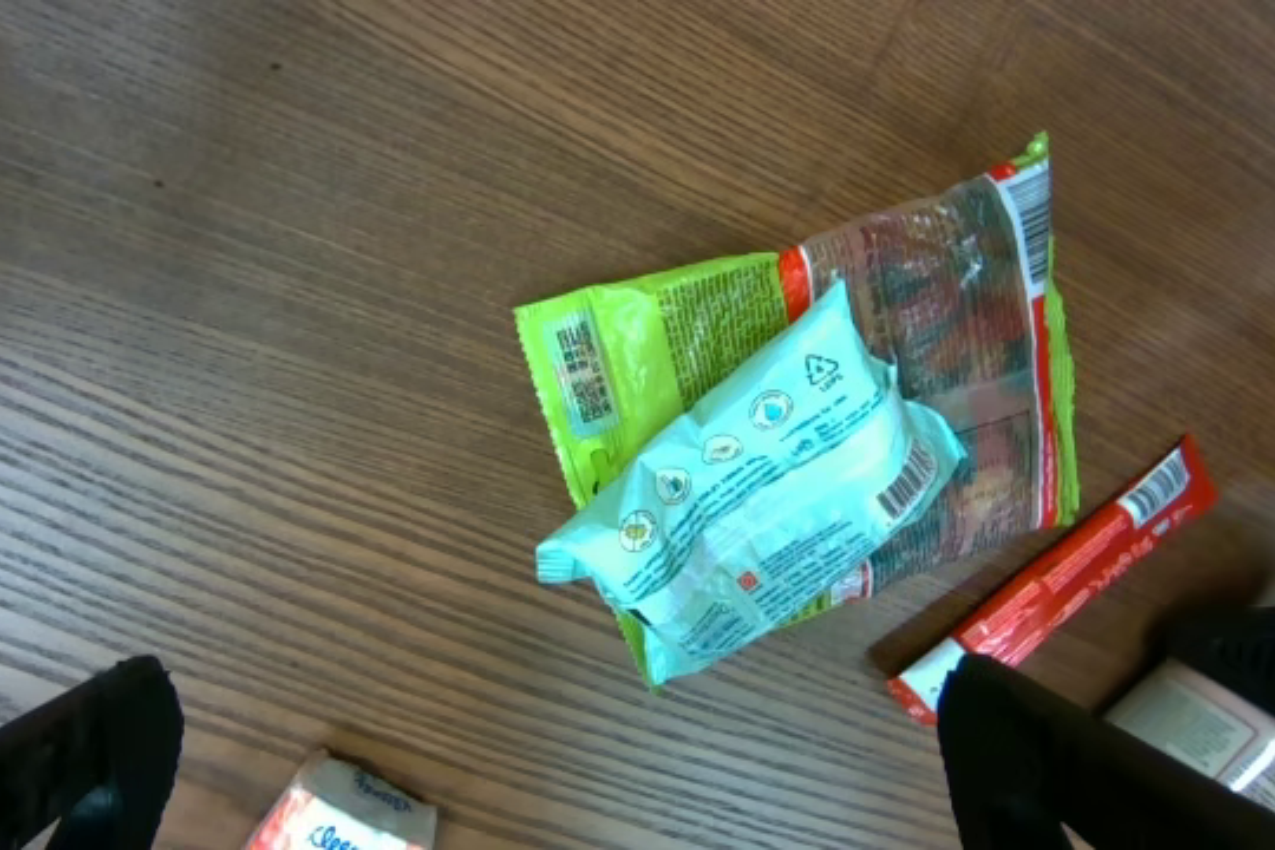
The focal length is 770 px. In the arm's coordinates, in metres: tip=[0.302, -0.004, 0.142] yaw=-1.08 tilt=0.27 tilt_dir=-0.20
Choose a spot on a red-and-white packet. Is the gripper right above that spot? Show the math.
Red-and-white packet: at (1172, 494)
Going straight down, the gripper lands at: (478, 412)
Offset right in the picture ≈ 0.267 m
Offset up in the picture ≈ -0.039 m
Picture right, in the arm's axes = (cos(yaw), sin(yaw)) = (cos(-1.08), sin(-1.08)) = (0.471, -0.882)
Picture up, in the arm's axes = (-sin(yaw), cos(yaw)) = (0.882, 0.471)
Move = offset right · picture right + offset up · picture up = 0.267 · (0.471, -0.882) + (-0.039) · (0.882, 0.471) = (0.091, -0.254) m
New position = tip + move = (0.302, -0.004) + (0.091, -0.254) = (0.393, -0.258) m
Length of the move = √(0.091² + (-0.254)²) = 0.270 m
Lined up (within 0.02 m)? 0.270 ≥ 0.02, so no
